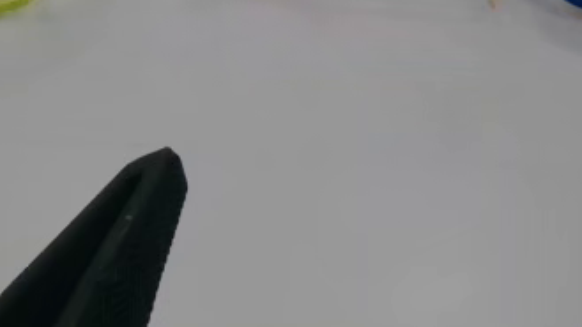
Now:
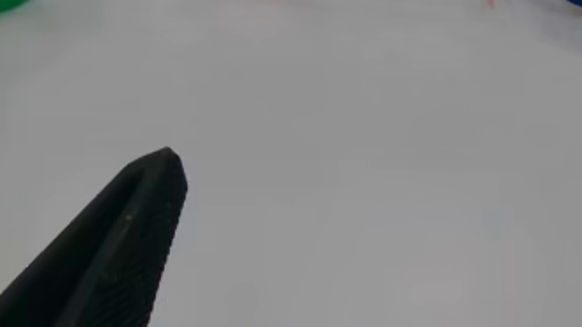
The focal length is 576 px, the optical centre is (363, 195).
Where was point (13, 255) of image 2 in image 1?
[16, 255]
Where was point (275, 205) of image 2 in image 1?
[277, 206]
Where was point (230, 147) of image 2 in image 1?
[233, 148]
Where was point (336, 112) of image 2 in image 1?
[338, 113]
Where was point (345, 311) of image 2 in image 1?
[347, 312]
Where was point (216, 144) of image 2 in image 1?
[218, 145]
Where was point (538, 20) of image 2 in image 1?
[539, 22]
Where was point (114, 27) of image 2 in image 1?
[116, 28]
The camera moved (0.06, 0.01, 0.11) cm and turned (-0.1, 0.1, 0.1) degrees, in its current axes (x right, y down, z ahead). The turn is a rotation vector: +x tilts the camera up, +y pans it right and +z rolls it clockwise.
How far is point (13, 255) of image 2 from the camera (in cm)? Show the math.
Match in image 1: (16, 255)
Lens distortion: small
With the camera's turn undone = (16, 255) rotated by (0.1, -0.1, -0.1) degrees = (15, 255)
Shift in x = 15 - 13 = 2 px, too small to triangulate
Estimated depth ≈ 27.1 cm
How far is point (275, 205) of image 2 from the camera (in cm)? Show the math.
Match in image 1: (277, 206)
Lens distortion: small
With the camera's turn undone = (277, 206) rotated by (0.1, -0.1, -0.1) degrees = (276, 205)
Shift in x = 276 - 275 = 1 px, too small to triangulate
Estimated depth ≈ 30.9 cm
